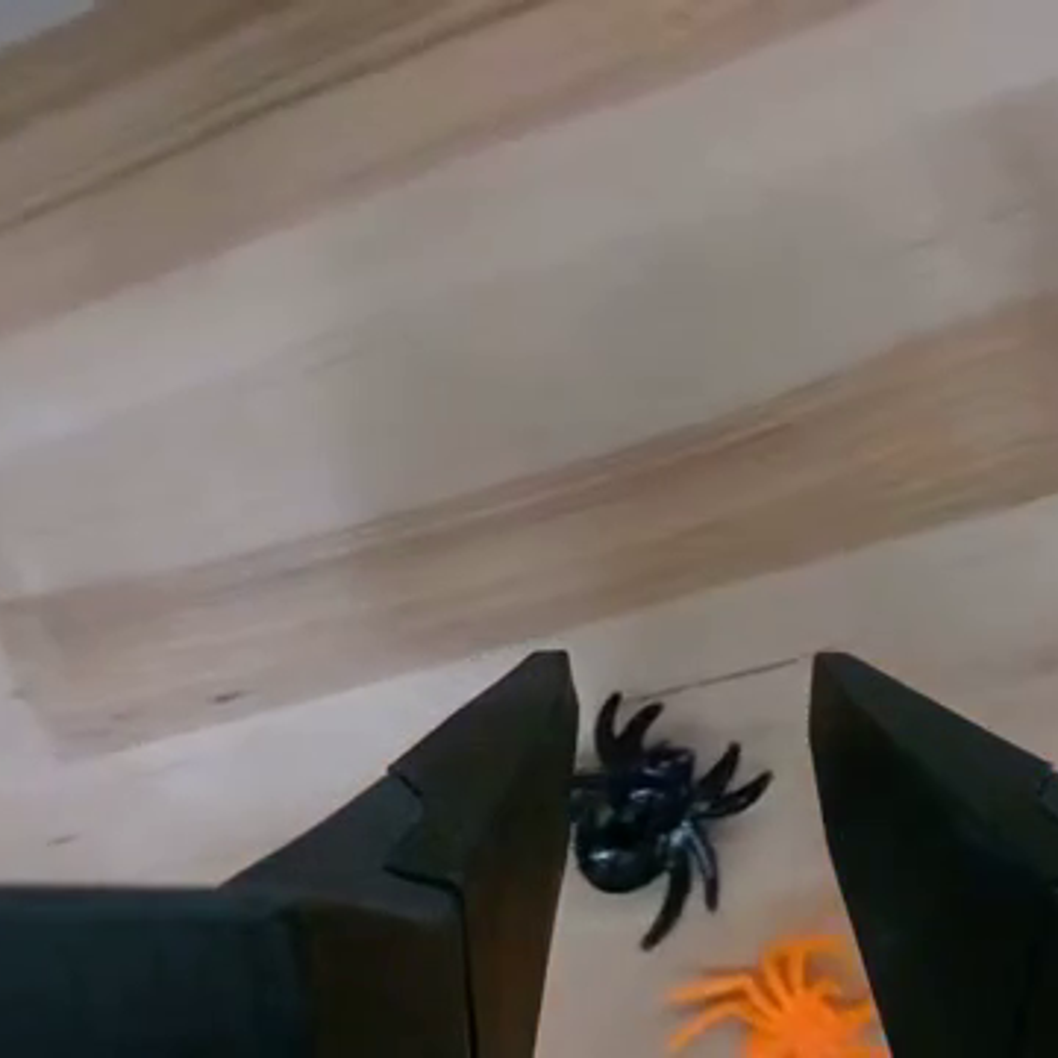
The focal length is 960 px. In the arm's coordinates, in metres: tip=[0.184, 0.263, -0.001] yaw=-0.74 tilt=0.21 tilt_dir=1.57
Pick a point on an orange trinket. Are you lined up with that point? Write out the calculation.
Orange trinket: pixel (783, 997)
Going straight down, the gripper lands at: (708, 683)
Error right in the image ≈ 0.011 m
Error up in the image ≈ -0.044 m
Image right, in the arm's axes = (cos(yaw), sin(yaw)) = (cos(-0.74), sin(-0.74)) = (0.738, -0.674)
Image up, in the arm's axes = (-sin(yaw), cos(yaw)) = (0.674, 0.738)
Move = error right · image right + error up · image up = 0.011 · (0.738, -0.674) + (-0.044) · (0.674, 0.738) = (-0.022, -0.040) m
New position = tip + move = (0.184, 0.263) + (-0.022, -0.040) = (0.162, 0.223) m
Distance to move = √((-0.022)² + (-0.040)²) = 0.046 m
Lined up (within 0.02 m)? 0.046 ≥ 0.02, so no
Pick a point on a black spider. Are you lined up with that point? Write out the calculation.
Black spider: pixel (653, 815)
Going straight down, the gripper lands at: (708, 683)
Error right in the image ≈ -0.006 m
Error up in the image ≈ -0.018 m
Image right, in the arm's axes = (cos(yaw), sin(yaw)) = (cos(-0.74), sin(-0.74)) = (0.738, -0.674)
Image up, in the arm's axes = (-sin(yaw), cos(yaw)) = (0.674, 0.738)
Move = error right · image right + error up · image up = -0.006 · (0.738, -0.674) + (-0.018) · (0.674, 0.738) = (-0.017, -0.009) m
New position = tip + move = (0.184, 0.263) + (-0.017, -0.009) = (0.167, 0.254) m
Distance to move = √((-0.017)² + (-0.009)²) = 0.019 m
Lined up (within 0.02 m)? 0.019 < 0.02, so yes
